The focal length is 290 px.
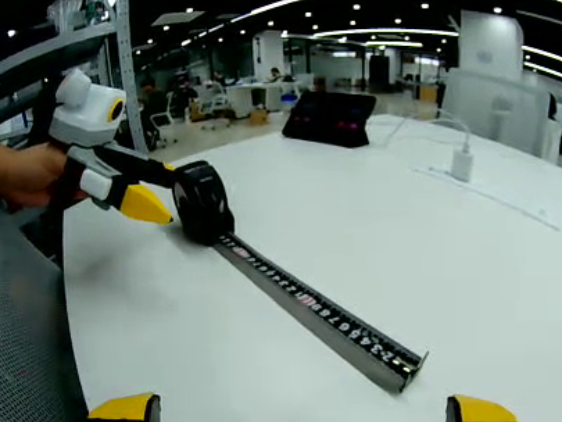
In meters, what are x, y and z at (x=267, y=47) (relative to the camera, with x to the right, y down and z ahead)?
(-0.333, -3.332, 5.319)

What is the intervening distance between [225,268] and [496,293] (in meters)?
0.265

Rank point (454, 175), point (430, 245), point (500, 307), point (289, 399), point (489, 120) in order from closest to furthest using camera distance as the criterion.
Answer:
point (289, 399) < point (500, 307) < point (430, 245) < point (454, 175) < point (489, 120)

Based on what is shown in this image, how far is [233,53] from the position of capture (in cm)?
536.7

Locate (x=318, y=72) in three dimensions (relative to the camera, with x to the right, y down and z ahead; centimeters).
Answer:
(68.7, -277.6, 537.4)

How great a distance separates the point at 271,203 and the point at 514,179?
502 mm

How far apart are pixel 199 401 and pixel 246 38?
6334mm

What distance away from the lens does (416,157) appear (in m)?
0.557

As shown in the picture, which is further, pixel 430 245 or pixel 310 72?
pixel 310 72

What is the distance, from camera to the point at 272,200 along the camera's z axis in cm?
40.5

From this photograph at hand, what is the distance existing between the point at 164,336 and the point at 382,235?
24.3 cm

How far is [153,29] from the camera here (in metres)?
4.511

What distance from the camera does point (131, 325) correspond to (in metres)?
0.218

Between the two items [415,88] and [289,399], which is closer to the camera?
[289,399]

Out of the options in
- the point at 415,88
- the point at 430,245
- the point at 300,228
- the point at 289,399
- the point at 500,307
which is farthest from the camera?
the point at 415,88

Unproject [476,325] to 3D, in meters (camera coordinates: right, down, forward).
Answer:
(0.159, 0.088, 0.186)

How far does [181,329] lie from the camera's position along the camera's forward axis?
0.213 metres

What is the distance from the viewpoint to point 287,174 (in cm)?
49.2

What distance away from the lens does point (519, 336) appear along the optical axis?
0.545ft

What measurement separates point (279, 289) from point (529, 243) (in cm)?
32.4

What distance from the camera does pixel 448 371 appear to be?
0.155 metres

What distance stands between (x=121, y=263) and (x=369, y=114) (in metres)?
0.580

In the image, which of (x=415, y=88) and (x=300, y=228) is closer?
(x=300, y=228)
